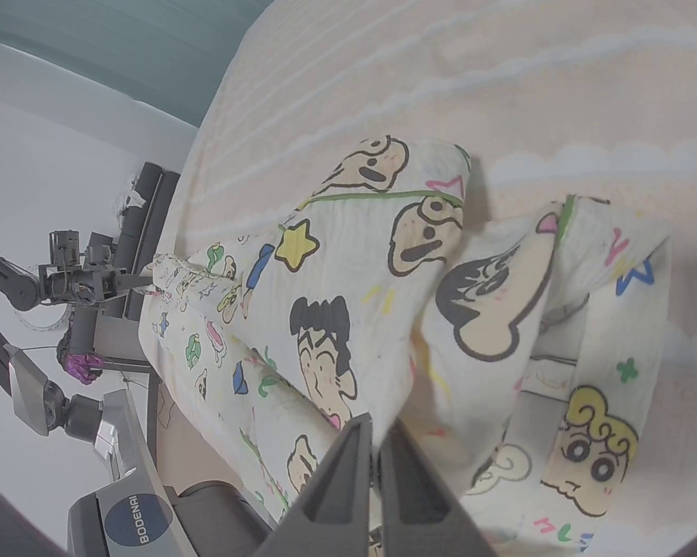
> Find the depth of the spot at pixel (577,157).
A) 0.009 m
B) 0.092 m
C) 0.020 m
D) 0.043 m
B)
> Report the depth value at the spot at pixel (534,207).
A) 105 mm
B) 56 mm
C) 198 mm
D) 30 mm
A)
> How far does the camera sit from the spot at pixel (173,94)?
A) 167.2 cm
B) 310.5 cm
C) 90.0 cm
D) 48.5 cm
A)
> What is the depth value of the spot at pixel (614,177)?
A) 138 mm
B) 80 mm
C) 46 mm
B)
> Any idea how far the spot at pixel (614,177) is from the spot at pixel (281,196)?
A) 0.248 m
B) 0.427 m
A)
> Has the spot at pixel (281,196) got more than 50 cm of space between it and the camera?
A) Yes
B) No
B)
